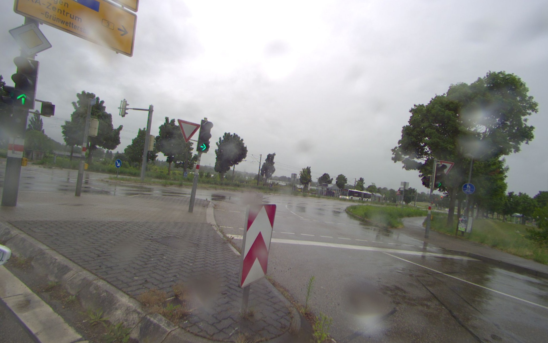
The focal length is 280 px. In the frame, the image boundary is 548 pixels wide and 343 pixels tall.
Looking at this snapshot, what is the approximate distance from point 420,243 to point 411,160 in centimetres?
976

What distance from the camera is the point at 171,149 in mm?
42904

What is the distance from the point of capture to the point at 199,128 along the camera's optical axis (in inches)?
404

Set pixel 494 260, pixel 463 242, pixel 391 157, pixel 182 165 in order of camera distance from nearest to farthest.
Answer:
pixel 494 260, pixel 463 242, pixel 391 157, pixel 182 165

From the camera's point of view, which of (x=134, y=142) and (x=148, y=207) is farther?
(x=134, y=142)

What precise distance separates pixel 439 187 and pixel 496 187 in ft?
78.5

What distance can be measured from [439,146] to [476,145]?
2.24m

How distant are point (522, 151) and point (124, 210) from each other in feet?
72.9

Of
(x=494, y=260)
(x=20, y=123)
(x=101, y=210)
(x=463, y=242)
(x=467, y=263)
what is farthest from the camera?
(x=20, y=123)

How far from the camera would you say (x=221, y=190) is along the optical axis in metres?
25.4

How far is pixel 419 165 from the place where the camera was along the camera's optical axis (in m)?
19.7

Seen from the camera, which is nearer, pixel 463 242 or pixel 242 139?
pixel 463 242

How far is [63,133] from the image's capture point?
34.7m

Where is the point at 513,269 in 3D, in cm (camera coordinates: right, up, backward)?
(756, -275, -892)

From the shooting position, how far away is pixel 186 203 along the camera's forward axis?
1259cm

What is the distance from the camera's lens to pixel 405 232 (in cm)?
1484

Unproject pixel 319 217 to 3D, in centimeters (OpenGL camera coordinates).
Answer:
(260, -213, -1642)

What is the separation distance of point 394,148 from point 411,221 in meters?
6.28

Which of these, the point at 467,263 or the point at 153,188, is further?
the point at 153,188

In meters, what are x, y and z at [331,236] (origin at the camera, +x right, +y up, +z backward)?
(1.97, -1.94, -9.90)

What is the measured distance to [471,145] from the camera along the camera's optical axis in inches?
669

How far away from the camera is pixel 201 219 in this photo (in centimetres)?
922

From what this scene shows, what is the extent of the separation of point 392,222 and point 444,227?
528cm
